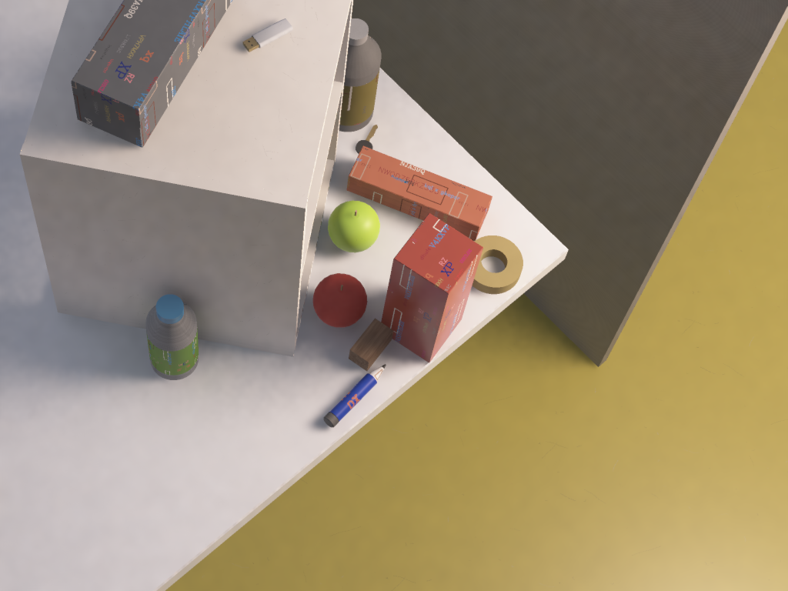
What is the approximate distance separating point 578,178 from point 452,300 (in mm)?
715

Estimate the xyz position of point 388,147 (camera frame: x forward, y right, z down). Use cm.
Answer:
(200.6, -0.7, -18.7)

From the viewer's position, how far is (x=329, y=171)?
1969 mm

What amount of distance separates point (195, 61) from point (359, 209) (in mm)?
359

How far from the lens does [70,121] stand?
5.126 ft

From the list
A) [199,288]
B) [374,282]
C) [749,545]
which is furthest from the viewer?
[749,545]

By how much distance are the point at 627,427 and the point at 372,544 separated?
1.599ft

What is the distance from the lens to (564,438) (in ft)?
8.85

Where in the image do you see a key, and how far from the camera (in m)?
(367, 141), 2.003 m

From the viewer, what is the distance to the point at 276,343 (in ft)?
6.05

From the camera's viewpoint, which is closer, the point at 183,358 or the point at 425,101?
the point at 183,358

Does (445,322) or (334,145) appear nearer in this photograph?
(445,322)

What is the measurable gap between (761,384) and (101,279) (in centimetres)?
140.6

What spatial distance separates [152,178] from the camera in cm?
154.2

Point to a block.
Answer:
(371, 345)

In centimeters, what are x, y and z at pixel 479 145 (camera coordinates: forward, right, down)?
(259.6, 14.0, -24.4)

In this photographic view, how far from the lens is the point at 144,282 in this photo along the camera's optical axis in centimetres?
175.6

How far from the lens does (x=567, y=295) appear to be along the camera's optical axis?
8.809 ft

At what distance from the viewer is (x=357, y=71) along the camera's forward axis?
6.219 feet
